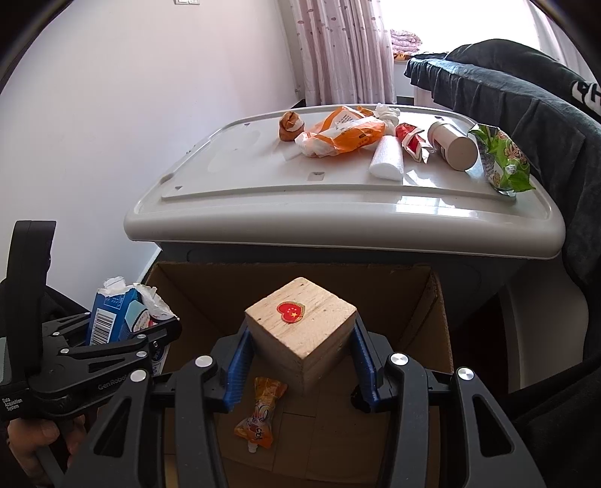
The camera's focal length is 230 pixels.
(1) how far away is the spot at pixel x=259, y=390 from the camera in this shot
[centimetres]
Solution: The depth is 38.3 centimetres.
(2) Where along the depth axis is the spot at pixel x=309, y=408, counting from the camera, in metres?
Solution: Close to 0.374 metres.
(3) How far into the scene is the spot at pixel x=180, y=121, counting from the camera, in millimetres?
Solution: 640 millimetres from the camera.
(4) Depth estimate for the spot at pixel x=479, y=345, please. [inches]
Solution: Around 14.3 inches.
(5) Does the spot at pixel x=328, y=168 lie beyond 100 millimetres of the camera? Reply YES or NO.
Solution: YES
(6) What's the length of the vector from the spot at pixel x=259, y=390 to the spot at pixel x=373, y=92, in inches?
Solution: My estimate is 85.1 inches.
